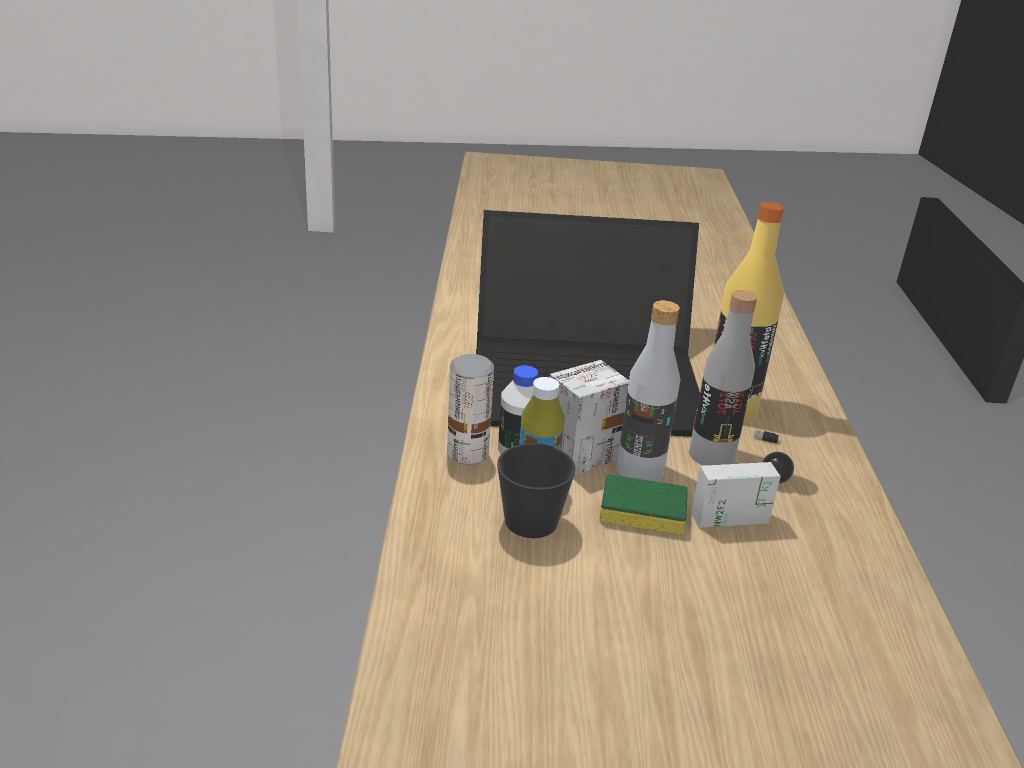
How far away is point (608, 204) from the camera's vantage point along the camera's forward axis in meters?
2.066

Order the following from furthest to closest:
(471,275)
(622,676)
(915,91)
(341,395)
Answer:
1. (915,91)
2. (341,395)
3. (471,275)
4. (622,676)

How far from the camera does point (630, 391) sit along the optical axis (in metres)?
1.174

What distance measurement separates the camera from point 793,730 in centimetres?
90.4

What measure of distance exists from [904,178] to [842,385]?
2.100 metres

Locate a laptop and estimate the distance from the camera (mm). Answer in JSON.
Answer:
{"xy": [583, 295], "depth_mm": 1477}

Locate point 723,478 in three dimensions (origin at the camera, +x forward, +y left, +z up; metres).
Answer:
(1.118, -0.241, -0.108)

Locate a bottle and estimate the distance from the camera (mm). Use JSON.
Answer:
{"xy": [651, 400], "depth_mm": 1156}

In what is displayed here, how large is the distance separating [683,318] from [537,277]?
0.230 metres

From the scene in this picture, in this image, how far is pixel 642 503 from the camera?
1141mm

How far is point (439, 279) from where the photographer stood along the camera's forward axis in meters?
1.694

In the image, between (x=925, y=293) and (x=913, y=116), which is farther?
(x=913, y=116)

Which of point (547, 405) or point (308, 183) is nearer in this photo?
point (547, 405)

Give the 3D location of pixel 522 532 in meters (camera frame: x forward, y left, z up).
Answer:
(1.113, -0.012, -0.168)

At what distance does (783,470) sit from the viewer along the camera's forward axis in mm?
1213

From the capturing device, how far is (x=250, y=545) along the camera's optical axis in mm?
2046

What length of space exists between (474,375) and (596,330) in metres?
0.373

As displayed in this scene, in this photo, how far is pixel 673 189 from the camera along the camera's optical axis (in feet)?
7.130

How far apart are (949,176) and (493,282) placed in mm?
3768
